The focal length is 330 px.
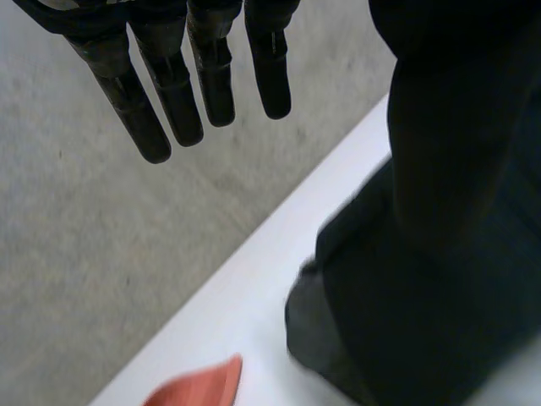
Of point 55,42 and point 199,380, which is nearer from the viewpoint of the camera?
point 199,380

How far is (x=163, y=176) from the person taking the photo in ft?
1.889

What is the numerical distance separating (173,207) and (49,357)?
30.0 centimetres

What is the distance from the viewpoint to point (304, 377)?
0.262m

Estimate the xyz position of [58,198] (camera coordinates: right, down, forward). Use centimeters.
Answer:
(-33.2, -1.2, 51.4)

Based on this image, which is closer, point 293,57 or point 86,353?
point 86,353

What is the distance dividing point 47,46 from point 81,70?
0.054 m

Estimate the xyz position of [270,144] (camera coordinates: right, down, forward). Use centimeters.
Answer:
(-0.1, -12.1, 65.4)

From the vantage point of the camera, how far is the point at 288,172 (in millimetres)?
671

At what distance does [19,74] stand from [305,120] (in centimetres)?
48.6

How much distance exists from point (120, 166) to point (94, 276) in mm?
184

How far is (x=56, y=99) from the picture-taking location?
0.510 metres

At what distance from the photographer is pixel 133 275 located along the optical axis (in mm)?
560

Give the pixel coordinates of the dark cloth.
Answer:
(439,279)

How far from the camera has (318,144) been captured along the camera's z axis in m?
0.697

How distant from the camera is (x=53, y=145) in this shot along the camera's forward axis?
510 millimetres

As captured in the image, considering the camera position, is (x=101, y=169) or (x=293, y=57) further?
(x=293, y=57)

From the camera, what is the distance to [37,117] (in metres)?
0.501
